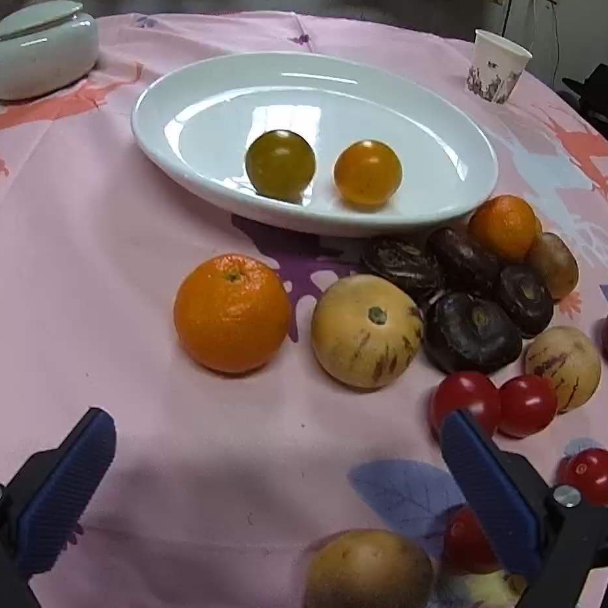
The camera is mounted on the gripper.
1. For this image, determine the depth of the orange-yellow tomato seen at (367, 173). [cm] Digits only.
20.4
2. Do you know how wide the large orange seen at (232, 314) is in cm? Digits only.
4.5
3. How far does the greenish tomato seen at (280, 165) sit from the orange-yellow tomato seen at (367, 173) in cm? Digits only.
4.6
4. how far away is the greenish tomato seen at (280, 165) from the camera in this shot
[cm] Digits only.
20.6
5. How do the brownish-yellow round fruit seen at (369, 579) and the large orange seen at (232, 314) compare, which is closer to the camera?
brownish-yellow round fruit
